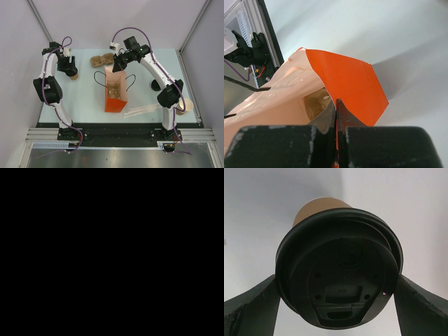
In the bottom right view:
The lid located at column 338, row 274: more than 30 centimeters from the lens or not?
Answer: no
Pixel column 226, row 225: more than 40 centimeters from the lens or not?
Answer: no
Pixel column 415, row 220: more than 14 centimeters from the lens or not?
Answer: yes
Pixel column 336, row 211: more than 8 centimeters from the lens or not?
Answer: yes
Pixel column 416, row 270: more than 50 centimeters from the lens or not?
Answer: no
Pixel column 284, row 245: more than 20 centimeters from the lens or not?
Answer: no
